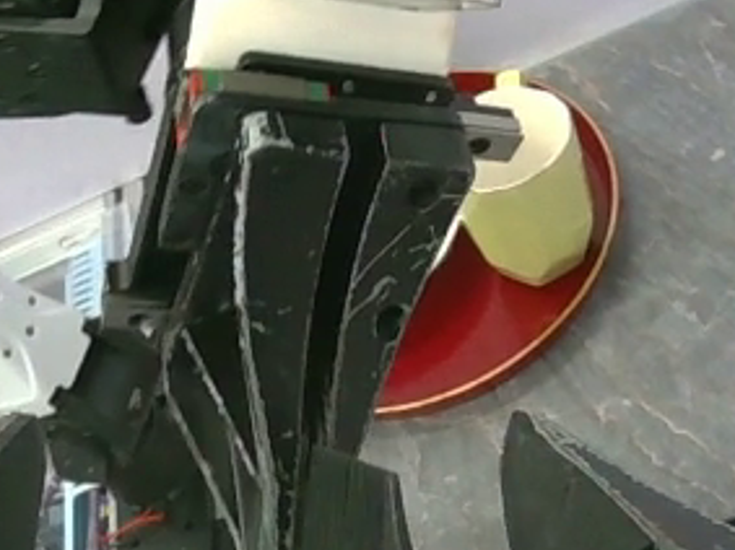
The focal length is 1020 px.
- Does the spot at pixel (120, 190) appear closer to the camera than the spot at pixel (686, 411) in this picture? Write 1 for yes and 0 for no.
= 0
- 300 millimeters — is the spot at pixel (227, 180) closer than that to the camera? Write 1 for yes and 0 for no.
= 1
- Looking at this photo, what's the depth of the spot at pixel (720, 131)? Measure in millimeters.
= 703
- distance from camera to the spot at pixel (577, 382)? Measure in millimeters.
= 628
